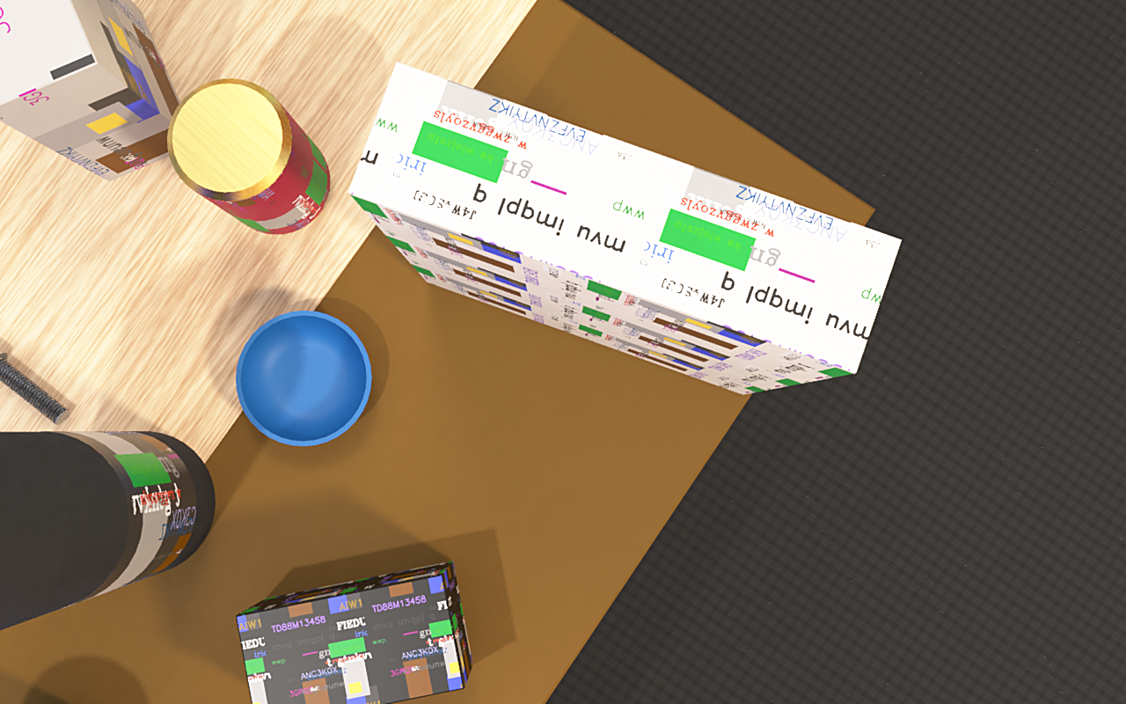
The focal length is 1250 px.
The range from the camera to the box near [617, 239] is 48.2 centimetres.
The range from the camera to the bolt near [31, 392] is 75.6 centimetres.
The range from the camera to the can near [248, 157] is 65.6 centimetres.
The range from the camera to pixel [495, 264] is 54.7 centimetres.
